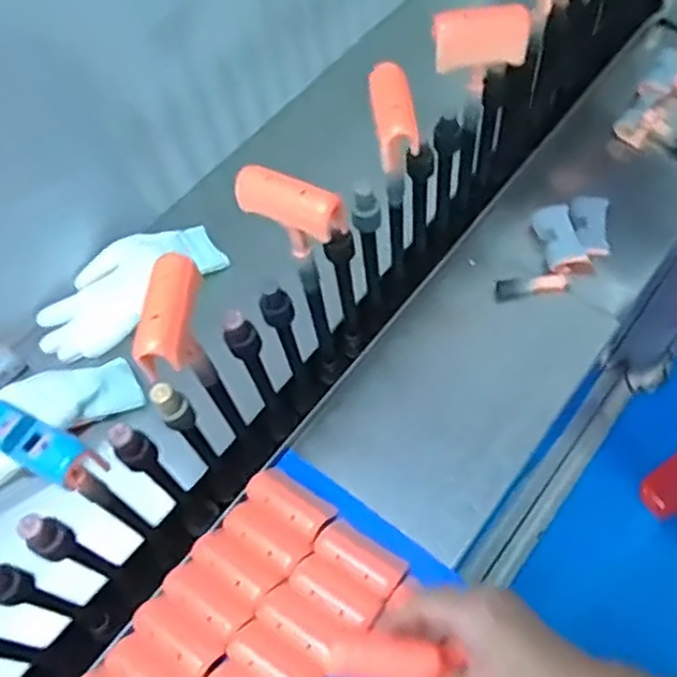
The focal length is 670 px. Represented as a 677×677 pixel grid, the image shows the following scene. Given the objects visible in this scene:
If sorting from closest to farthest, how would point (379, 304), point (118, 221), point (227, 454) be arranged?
point (227, 454), point (379, 304), point (118, 221)

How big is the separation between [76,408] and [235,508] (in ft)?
0.589

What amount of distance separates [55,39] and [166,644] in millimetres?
555

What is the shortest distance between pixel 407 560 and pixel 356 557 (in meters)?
0.052

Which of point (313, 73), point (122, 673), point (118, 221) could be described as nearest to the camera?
point (122, 673)

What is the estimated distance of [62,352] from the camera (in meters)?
0.718

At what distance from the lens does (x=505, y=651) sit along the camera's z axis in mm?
391

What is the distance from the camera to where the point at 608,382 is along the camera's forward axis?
1502 mm

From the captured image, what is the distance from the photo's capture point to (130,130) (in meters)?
0.739

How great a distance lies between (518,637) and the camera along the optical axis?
392 millimetres

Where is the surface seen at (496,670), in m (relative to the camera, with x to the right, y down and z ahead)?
(0.095, 0.199, 0.393)

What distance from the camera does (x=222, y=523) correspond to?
590mm

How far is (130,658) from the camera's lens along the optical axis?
536 mm

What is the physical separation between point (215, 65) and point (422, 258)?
0.319 meters

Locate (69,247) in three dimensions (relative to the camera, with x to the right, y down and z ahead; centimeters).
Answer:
(-28.8, -9.8, 75.5)

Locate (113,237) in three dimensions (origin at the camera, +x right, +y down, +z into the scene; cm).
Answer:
(-25.3, -11.4, 79.0)

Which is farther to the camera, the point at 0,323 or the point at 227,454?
the point at 0,323

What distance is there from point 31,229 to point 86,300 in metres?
0.090

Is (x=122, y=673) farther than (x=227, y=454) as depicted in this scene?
No

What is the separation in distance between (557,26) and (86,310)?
0.577m

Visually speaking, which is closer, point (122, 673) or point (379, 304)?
point (122, 673)

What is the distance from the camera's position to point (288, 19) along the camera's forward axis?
2.700ft

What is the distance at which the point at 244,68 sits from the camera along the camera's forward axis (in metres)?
0.802
